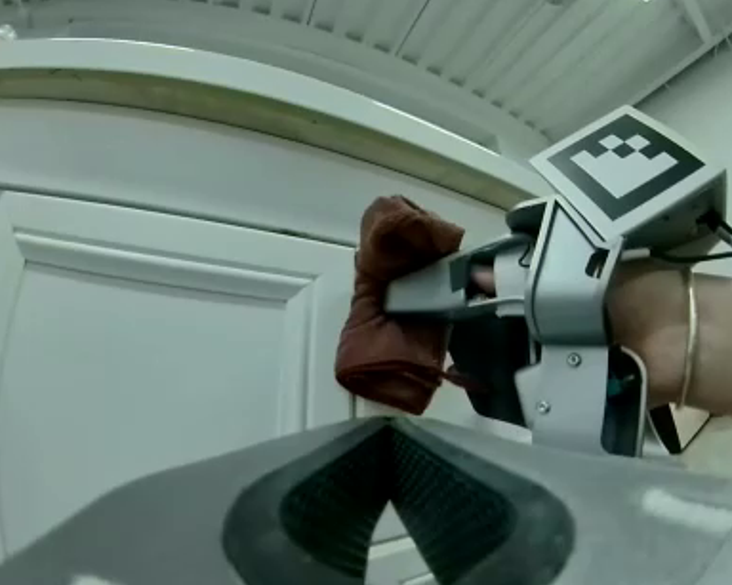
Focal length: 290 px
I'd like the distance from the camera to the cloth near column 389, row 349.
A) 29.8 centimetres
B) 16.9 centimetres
B) 16.9 centimetres
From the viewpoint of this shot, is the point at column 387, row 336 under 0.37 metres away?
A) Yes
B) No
A) Yes
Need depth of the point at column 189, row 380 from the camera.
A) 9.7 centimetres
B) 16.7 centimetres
B) 16.7 centimetres
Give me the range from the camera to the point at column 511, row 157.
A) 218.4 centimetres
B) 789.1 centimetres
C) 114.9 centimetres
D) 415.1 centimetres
A) 218.4 centimetres
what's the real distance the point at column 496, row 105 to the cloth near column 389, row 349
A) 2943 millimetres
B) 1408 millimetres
A) 2943 millimetres
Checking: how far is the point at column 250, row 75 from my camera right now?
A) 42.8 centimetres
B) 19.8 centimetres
B) 19.8 centimetres
